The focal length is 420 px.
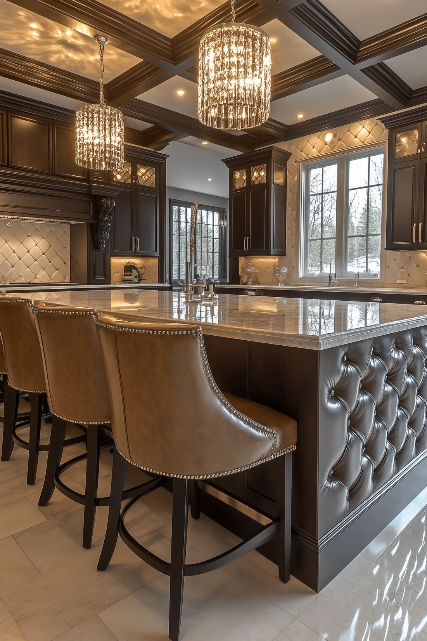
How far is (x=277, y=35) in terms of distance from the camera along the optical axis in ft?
11.4

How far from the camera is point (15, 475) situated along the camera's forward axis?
7.24 ft

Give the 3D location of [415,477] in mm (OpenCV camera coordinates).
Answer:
(931, 720, 1959)

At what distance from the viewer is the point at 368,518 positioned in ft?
5.36

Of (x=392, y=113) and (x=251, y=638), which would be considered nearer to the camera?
(x=251, y=638)

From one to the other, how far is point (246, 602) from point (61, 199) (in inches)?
187

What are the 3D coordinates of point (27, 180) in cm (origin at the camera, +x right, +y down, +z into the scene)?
(-206, -155, 465)

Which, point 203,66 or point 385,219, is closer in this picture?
point 203,66

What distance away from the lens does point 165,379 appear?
1.11 m

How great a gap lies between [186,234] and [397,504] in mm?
8525

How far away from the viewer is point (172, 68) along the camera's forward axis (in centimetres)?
369

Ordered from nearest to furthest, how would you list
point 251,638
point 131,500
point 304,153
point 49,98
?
point 251,638 → point 131,500 → point 49,98 → point 304,153

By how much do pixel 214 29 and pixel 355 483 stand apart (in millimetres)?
2203

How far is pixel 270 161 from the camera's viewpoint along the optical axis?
19.2ft

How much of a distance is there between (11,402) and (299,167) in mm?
5101

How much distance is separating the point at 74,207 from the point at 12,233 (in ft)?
2.63

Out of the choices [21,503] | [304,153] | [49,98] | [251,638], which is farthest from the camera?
[304,153]

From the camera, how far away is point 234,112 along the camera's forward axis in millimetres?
2380

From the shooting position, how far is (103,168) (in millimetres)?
3383

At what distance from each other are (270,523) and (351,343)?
2.14ft

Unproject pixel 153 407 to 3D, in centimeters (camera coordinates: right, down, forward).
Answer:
(-16, 24, 115)

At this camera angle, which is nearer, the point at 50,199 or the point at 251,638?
the point at 251,638

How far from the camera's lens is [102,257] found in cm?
559
